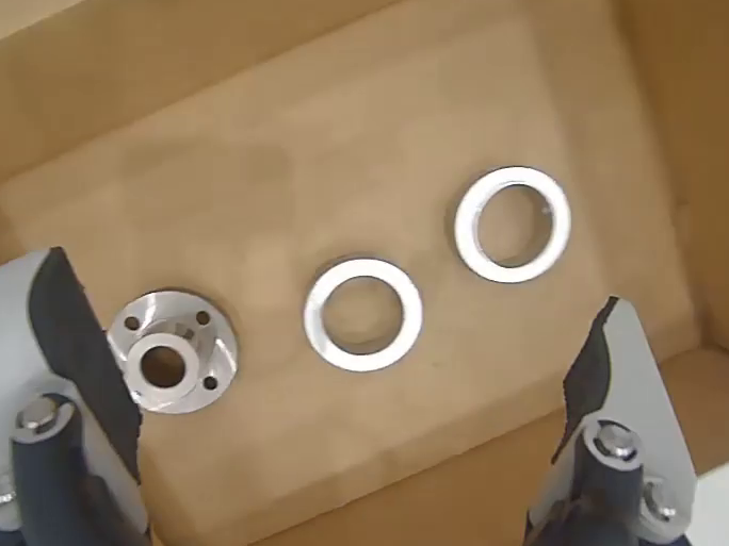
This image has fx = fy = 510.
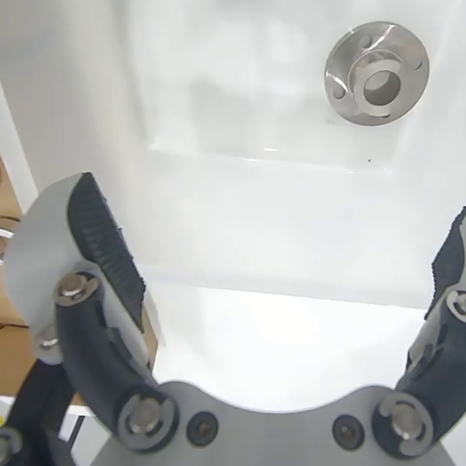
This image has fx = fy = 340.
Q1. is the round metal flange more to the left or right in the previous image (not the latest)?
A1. left

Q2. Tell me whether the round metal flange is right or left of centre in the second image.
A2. right

